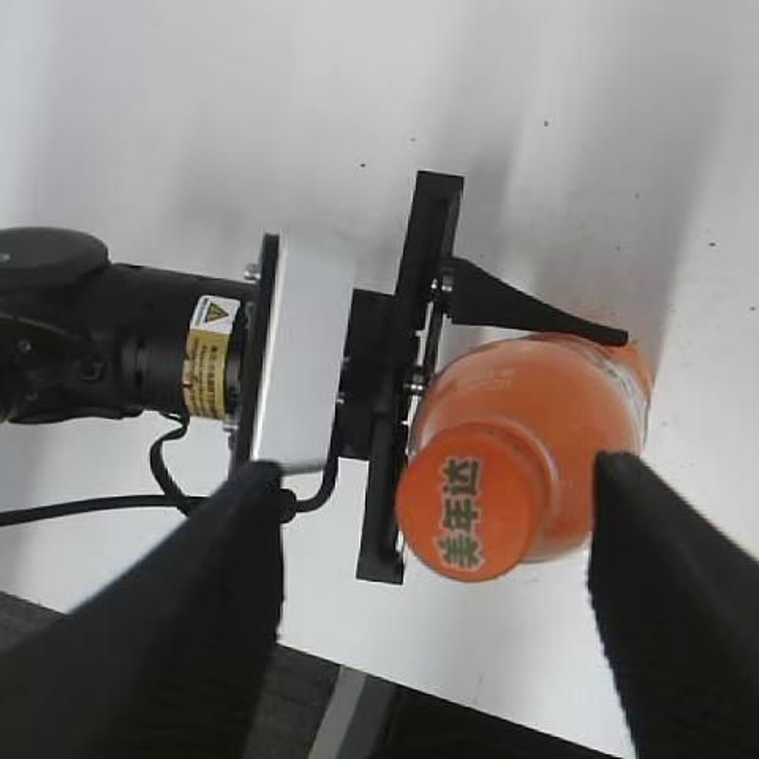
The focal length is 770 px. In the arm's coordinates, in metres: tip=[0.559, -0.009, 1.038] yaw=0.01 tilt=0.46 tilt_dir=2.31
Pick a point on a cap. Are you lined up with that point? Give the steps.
Cap: at (468, 508)
Going straight down, the gripper lands at: (480, 473)
Offset right in the picture ~ -0.002 m
Offset up in the picture ~ -0.006 m
Picture right, in the arm's axes = (cos(yaw), sin(yaw)) = (cos(0.01), sin(0.01)) = (1.000, 0.010)
Picture up, in the arm's axes = (-sin(yaw), cos(yaw)) = (-0.010, 1.000)
Move = offset right * picture right + offset up * picture up = -0.002 * (1.000, 0.010) + (-0.006) * (-0.010, 1.000) = (-0.002, -0.006) m
Target = tip + move = (0.559, -0.009) + (-0.002, -0.006) = (0.557, -0.015) m
Distance to move = sqrt((-0.002)**2 + (-0.006)**2) = 0.006 m
Lined up (within 0.02 m)? 0.006 < 0.02, so yes
